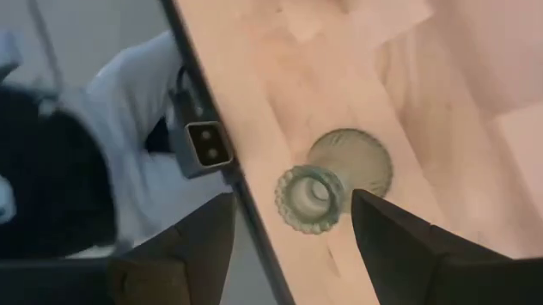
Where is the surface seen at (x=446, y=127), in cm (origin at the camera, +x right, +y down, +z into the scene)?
(12.0, -1.7, 19.0)

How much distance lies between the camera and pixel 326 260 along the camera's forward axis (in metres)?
0.25

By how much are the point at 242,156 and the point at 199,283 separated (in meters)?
0.21

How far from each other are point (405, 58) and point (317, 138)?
0.286 feet

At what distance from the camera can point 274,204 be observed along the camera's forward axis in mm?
264

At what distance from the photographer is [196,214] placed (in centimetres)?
7.9

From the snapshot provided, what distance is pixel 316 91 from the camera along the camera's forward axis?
0.756 feet

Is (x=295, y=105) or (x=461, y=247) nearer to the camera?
(x=461, y=247)

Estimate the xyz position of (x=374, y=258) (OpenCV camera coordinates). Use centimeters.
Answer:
(3.2, 3.3, 8.7)

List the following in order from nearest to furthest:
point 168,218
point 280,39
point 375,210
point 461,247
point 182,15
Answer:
point 461,247 < point 375,210 < point 280,39 < point 182,15 < point 168,218

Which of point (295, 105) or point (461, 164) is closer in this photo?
point (461, 164)

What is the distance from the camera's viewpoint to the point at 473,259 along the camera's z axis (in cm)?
5.8

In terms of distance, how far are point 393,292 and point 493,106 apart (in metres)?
0.16

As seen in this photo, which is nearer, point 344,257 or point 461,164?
point 461,164

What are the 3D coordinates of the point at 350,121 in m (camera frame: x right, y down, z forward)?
(0.063, -0.024, 0.220)

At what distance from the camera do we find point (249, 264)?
0.29 meters

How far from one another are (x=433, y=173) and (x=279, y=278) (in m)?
0.17

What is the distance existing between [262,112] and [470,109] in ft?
0.52

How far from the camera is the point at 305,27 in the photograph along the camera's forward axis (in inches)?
8.98

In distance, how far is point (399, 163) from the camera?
0.21 meters

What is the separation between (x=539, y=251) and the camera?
175 millimetres

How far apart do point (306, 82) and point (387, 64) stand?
0.06 meters

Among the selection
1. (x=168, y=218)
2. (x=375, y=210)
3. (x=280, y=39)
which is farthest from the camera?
(x=168, y=218)
